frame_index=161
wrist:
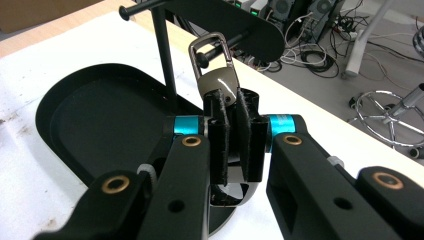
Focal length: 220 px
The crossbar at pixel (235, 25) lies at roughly 123 millimeters from the camera.
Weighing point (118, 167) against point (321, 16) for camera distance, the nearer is point (118, 167).
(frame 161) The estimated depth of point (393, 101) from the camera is 1189 millimeters.
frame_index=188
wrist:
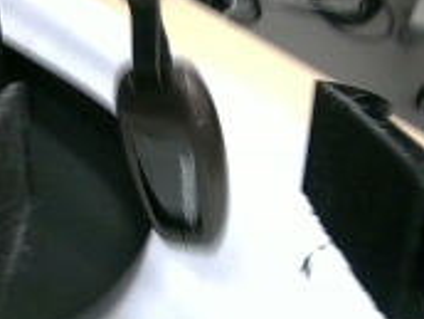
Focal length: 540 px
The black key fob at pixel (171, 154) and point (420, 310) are 123 millimeters apart.
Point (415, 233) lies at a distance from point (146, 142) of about 129 millimeters.
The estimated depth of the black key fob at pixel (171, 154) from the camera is 203 millimeters.
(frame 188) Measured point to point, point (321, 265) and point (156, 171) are 136 millimeters apart.
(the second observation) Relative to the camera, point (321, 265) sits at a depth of 307 millimeters.
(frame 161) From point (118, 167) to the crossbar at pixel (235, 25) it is 223 millimeters.
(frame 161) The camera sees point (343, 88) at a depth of 1281 millimeters.
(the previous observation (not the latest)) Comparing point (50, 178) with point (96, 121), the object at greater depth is point (96, 121).
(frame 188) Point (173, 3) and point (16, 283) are 260 millimeters apart.
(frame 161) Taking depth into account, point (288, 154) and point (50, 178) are 295 millimeters apart.
